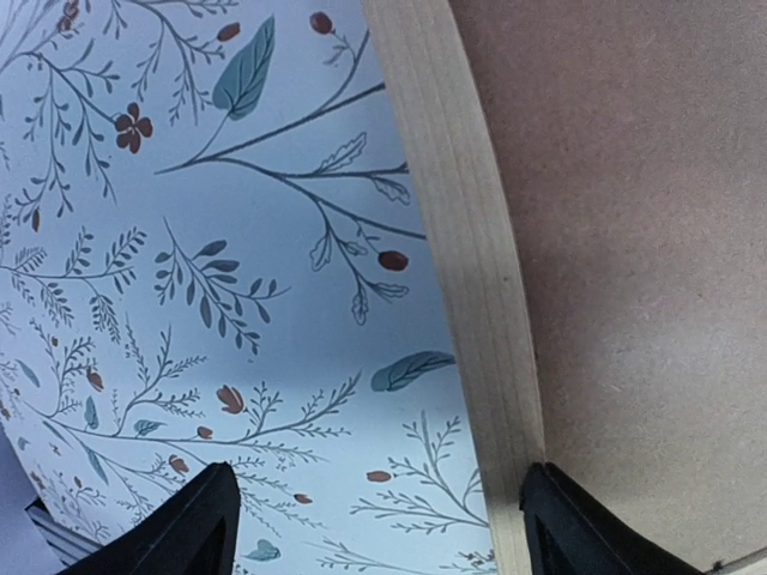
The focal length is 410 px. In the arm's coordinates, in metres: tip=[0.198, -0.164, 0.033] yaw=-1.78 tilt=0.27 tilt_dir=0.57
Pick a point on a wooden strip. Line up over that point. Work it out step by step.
Wooden strip: pixel (429, 83)
Going straight down, the gripper lands at: (401, 419)
Error right in the image ≈ 0.009 m
Error up in the image ≈ 0.094 m
Image right, in the arm's axes = (cos(yaw), sin(yaw)) = (cos(-1.78), sin(-1.78)) = (-0.208, -0.978)
Image up, in the arm's axes = (-sin(yaw), cos(yaw)) = (0.978, -0.208)
Move = error right × image right + error up × image up = 0.009 × (-0.208, -0.978) + 0.094 × (0.978, -0.208) = (0.090, -0.028) m
Goal = tip + move = (0.198, -0.164) + (0.090, -0.028) = (0.288, -0.192) m
Length of the move = √(0.090² + (-0.028)²) = 0.094 m
Already lined up (within 0.02 m)? 0.094 ≥ 0.02, so no
